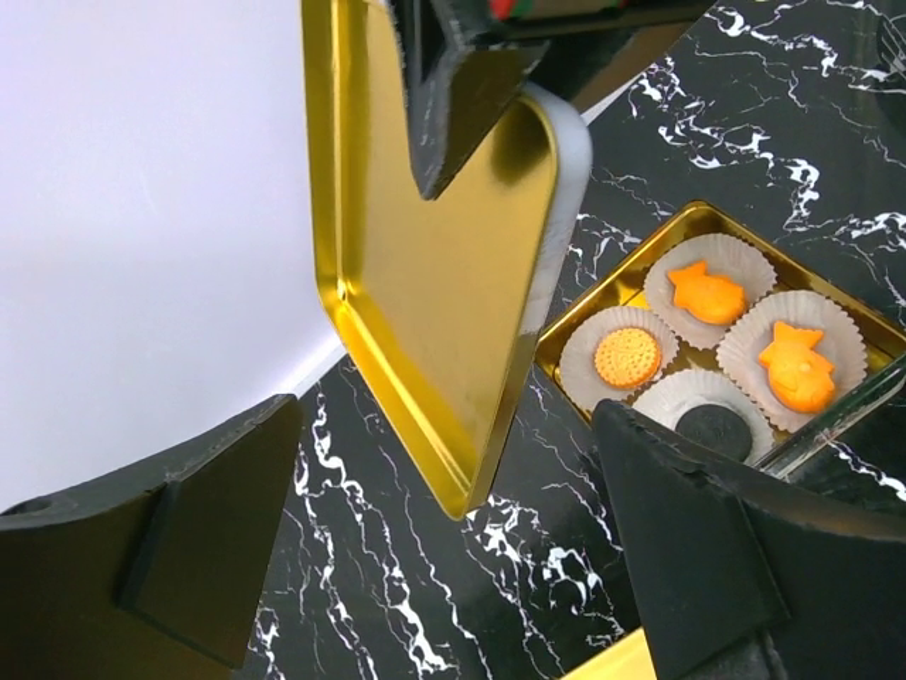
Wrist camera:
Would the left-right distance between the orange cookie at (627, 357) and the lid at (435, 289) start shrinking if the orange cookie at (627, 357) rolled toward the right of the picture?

no

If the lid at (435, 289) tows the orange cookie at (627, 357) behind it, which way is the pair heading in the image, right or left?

left

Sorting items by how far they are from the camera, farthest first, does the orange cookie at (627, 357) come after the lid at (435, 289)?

no

